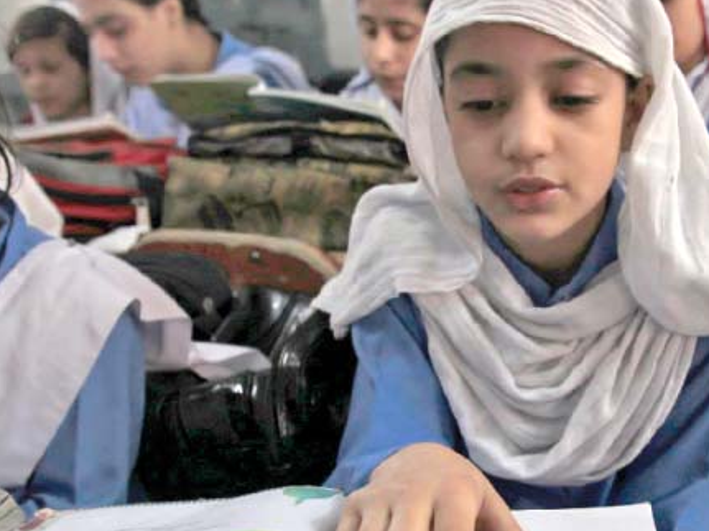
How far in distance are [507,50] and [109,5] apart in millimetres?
1941

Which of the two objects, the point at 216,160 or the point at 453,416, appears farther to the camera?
the point at 216,160

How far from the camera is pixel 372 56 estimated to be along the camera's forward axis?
2.26 metres

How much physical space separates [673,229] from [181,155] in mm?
1188

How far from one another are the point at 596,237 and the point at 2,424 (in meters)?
0.64

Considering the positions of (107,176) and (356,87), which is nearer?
(107,176)

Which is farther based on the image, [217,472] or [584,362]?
[217,472]

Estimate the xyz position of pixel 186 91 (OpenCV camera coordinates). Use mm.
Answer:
(-318, -333, 1795)

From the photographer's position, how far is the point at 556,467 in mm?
826

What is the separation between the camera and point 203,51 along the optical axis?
107 inches

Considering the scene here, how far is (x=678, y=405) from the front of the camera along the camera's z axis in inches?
33.0

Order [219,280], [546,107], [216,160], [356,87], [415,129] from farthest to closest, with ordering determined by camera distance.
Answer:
[356,87]
[216,160]
[219,280]
[415,129]
[546,107]

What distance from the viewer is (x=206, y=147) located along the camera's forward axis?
165 cm

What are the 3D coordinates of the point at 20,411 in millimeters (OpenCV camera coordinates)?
(-340, 153, 946)

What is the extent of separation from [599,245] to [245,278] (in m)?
0.59

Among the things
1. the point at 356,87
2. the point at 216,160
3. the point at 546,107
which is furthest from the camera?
the point at 356,87

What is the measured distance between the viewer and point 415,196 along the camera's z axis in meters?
0.97

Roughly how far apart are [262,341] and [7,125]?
41 centimetres

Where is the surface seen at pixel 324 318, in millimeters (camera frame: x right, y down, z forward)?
(-31, 58, 971)

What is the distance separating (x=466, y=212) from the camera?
0.90 meters

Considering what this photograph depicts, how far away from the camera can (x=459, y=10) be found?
0.80 meters

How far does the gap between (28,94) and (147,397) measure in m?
1.98

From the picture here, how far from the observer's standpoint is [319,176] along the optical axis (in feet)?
4.98
